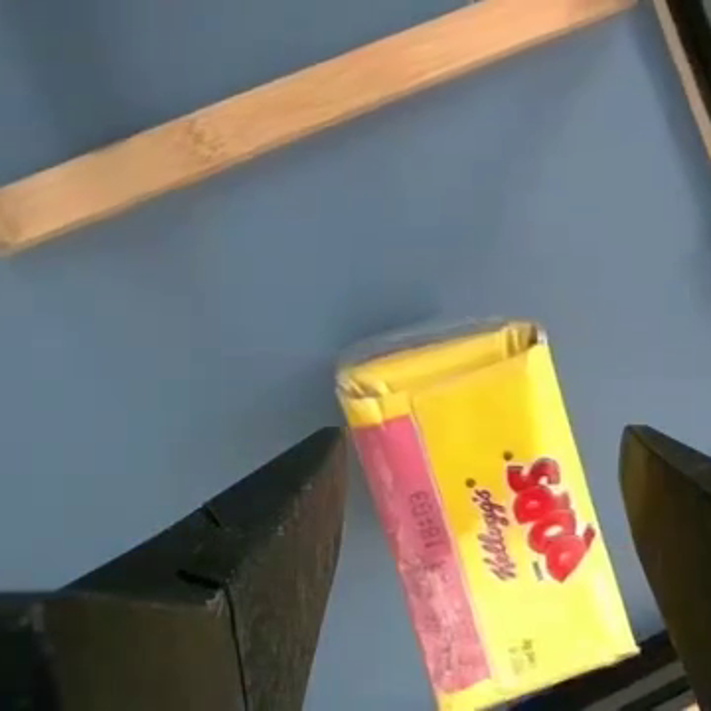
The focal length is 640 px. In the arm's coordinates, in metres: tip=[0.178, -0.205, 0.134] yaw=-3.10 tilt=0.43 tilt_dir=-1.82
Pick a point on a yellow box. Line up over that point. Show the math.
Yellow box: at (486, 518)
Spot straight below the gripper: (474, 446)
Gap right in the image ~ 0.002 m
Gap up in the image ~ -0.015 m
Image right, in the arm's axes = (cos(yaw), sin(yaw)) = (cos(-3.10), sin(-3.10)) = (-0.999, -0.042)
Image up, in the arm's axes = (-sin(yaw), cos(yaw)) = (0.042, -0.999)
Move = gap right * image right + gap up * image up = 0.002 * (-0.999, -0.042) + (-0.015) * (0.042, -0.999) = (-0.003, 0.015) m
Goal = tip + move = (0.178, -0.205) + (-0.003, 0.015) = (0.175, -0.190) m
Distance to move = sqrt((-0.003)**2 + 0.015**2) = 0.015 m
Lined up before moving (within 0.02 m)? 0.015 < 0.02, so yes
